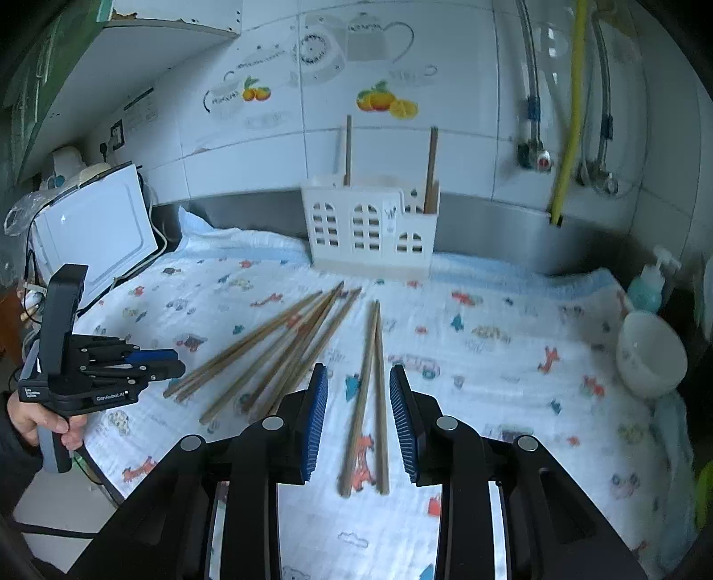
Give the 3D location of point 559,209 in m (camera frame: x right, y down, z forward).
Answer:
(0.347, -0.159, 0.353)

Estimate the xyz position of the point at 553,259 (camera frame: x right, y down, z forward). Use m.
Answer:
(0.358, -0.079, 0.399)

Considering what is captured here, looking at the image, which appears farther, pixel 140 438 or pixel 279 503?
pixel 140 438

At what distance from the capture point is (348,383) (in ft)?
0.858

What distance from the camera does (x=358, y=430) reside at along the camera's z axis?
0.720 feet

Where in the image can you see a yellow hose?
[575, 111]

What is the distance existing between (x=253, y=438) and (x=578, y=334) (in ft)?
1.315

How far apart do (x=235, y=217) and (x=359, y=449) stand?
1.696ft

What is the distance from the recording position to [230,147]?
456 mm

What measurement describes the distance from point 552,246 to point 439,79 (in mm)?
341

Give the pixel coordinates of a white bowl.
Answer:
(651,353)

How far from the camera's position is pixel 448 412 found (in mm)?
230

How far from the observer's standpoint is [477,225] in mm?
413

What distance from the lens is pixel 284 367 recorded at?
0.282 metres

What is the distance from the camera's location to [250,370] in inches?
10.81

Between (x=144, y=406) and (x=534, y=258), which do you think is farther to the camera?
(x=534, y=258)

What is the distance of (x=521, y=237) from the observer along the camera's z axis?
0.399 meters

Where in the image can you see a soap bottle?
(651,286)

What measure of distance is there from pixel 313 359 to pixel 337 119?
1.262 feet

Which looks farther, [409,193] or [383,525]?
[409,193]

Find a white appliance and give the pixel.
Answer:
(98, 232)
